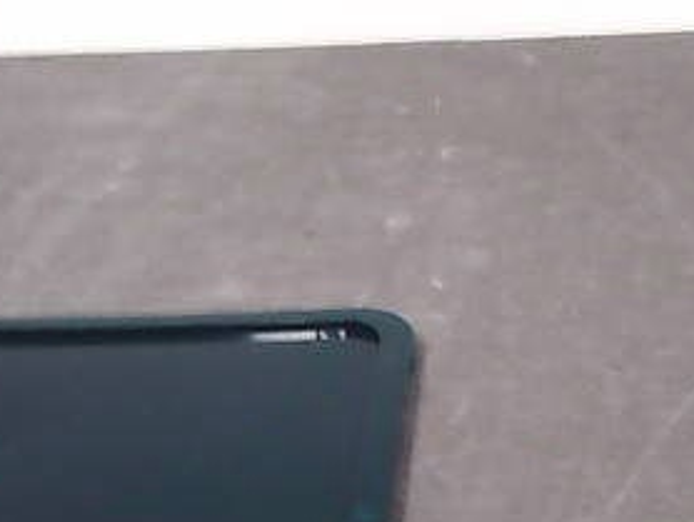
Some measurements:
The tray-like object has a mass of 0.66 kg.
[request] Which of these is closer to the viewer: the dark tray at [28, 468] or the point at [552, 11]? Format: JSON
[reply] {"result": "dark tray at [28, 468]"}
[request] So how far away from us is the point at [518, 348] in this picture, in inches? Format: JSON
[reply] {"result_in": 16.1}
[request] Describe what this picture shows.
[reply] A close view shows the rounded corner of a dark blue-green, tray-like object on a mottled grey surface, with a bright white area along the top.
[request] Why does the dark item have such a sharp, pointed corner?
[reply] Its visible corner is actually rounded, not sharp or pointed.
[request] Compute the depth of the point at [23, 223] in camera coordinates. (in inches) Format: JSON
[reply] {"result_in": 21.5}
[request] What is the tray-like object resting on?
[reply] It is resting on a greyish surface with pale marks.
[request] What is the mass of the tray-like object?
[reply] 0.66 kg
